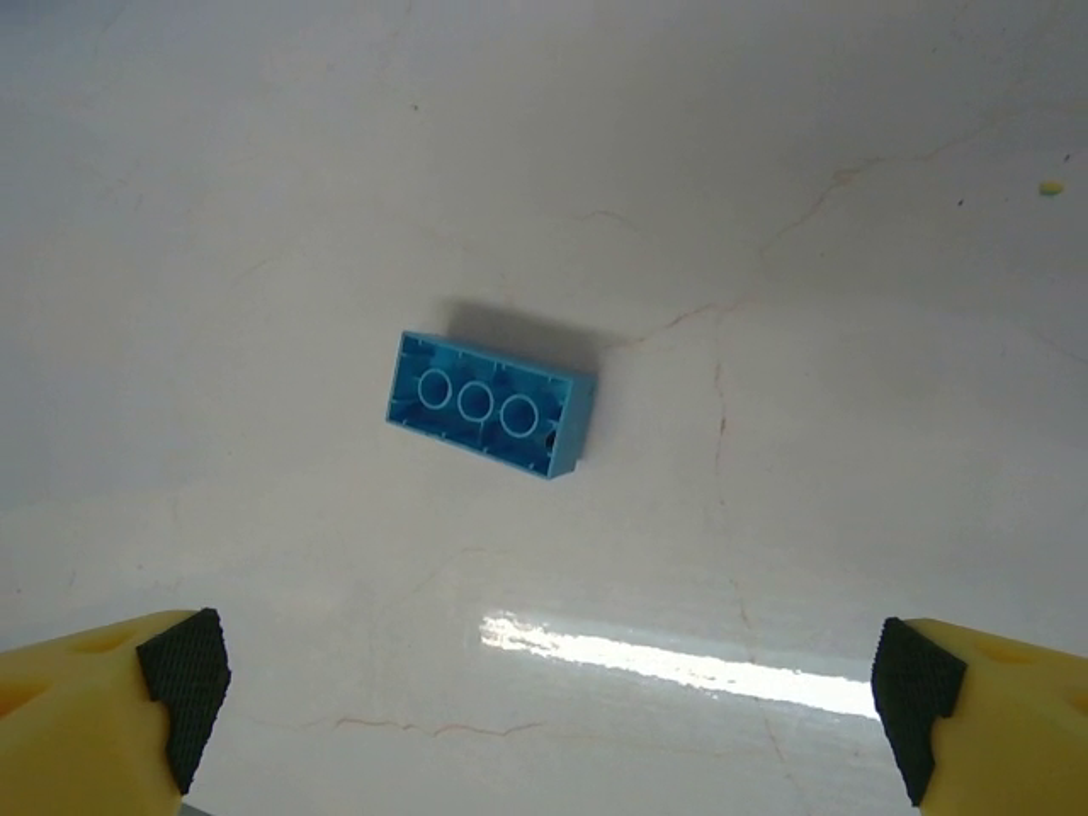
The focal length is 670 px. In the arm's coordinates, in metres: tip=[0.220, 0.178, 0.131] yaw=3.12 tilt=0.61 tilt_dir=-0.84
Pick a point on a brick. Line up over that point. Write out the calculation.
Brick: pixel (490, 403)
Where the gripper would land: (716, 508)
Offset right in the image ≈ -0.070 m
Offset up in the image ≈ 0.030 m
Image right, in the arm's axes = (cos(yaw), sin(yaw)) = (cos(3.12), sin(3.12)) = (-1.000, 0.022)
Image up, in the arm's axes = (-sin(yaw), cos(yaw)) = (-0.022, -1.000)
Move = offset right · image right + offset up · image up = -0.070 · (-1.000, 0.022) + 0.030 · (-0.022, -1.000) = (0.069, -0.032) m
Goal = tip + move = (0.220, 0.178) + (0.069, -0.032) = (0.289, 0.146) m
Distance to move = √(0.069² + (-0.032)²) = 0.076 m
Lined up already (within 0.02 m)? 0.076 ≥ 0.02, so no
